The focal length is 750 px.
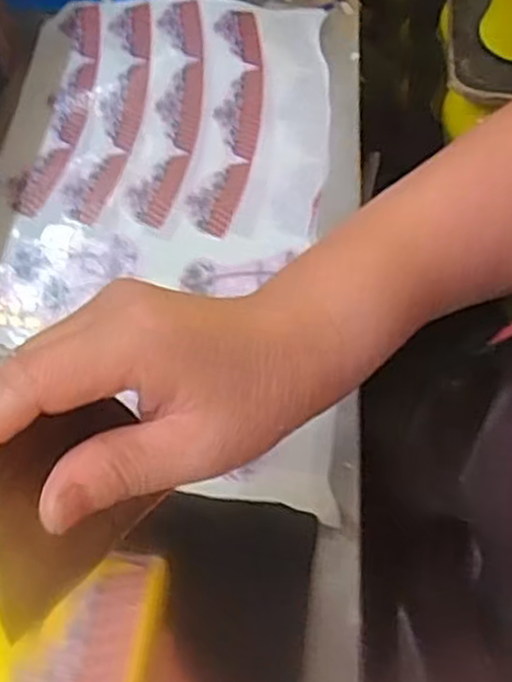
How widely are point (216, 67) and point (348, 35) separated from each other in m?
0.116

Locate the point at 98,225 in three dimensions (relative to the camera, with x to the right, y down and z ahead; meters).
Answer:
(-0.109, -0.081, 0.497)

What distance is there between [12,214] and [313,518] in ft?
0.919

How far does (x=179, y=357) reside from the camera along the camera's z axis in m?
0.250

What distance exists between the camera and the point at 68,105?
0.545 metres

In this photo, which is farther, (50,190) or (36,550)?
(50,190)

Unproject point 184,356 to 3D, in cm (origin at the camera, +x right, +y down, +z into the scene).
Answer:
(-2.4, 0.4, 25.0)

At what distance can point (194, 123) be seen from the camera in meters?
0.535

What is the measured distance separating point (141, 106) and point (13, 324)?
0.198m

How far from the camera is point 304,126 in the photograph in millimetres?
542

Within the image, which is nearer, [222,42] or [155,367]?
[155,367]

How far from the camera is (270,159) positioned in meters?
0.525

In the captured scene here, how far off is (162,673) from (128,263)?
0.281 metres

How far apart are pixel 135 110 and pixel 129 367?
0.358 meters

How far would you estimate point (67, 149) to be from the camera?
1.728 feet

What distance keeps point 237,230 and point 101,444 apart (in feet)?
0.884

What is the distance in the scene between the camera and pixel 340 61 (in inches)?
22.52

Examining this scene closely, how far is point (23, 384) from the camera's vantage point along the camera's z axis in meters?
0.235

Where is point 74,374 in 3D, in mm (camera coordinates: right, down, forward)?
(-59, 9, 240)

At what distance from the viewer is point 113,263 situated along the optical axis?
19.08 inches

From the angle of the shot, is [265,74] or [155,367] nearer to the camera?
[155,367]
